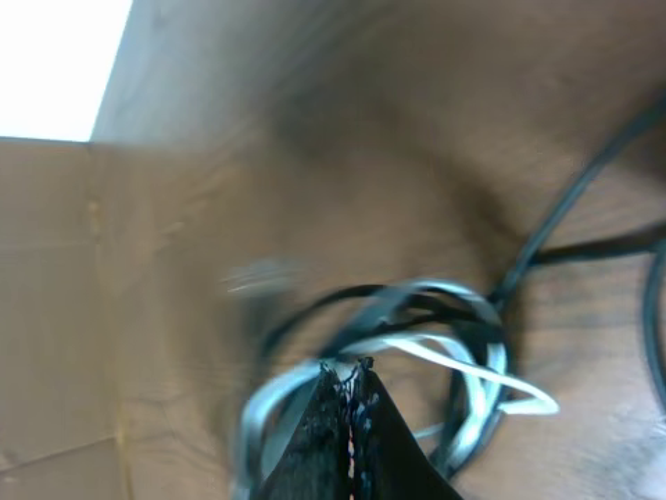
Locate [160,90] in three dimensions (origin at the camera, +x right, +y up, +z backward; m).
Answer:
(-0.206, 0.190, -0.535)

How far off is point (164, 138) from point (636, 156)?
499 mm

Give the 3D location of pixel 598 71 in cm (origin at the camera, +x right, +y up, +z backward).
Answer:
(9.2, 6.2, -15.4)

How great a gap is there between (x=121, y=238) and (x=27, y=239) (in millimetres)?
245

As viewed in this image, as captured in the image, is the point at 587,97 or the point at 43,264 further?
the point at 43,264

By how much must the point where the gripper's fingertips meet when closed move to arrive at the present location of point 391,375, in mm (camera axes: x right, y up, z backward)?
(32, -35, -153)

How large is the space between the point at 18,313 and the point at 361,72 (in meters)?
0.83

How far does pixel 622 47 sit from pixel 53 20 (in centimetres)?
73.1

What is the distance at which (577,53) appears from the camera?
0.522ft

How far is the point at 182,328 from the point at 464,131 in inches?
16.95

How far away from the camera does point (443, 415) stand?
0.22 metres

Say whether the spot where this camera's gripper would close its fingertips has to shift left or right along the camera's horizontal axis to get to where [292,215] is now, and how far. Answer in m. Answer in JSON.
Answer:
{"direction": "left", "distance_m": 0.029}

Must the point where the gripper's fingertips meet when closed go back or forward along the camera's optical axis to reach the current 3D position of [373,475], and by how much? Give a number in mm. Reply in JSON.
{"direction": "back", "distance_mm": 28}

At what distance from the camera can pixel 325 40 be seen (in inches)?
10.83

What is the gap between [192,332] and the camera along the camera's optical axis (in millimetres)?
505

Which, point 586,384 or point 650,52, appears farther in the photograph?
point 586,384

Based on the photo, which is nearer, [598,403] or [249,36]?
[598,403]

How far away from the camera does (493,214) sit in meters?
0.19

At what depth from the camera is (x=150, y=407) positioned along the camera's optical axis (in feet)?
2.21

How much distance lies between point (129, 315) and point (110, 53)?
42.2 centimetres

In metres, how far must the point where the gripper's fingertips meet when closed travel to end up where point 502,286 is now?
0.12

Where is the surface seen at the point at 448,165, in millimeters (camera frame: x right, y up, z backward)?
(54, 39, -208)

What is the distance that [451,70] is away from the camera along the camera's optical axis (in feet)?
0.67

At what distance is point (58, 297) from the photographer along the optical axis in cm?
85.1

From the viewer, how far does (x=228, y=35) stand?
0.38 meters

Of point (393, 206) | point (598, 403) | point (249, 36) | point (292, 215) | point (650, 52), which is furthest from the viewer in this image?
point (249, 36)

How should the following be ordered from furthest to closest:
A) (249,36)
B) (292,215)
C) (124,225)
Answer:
(124,225), (249,36), (292,215)
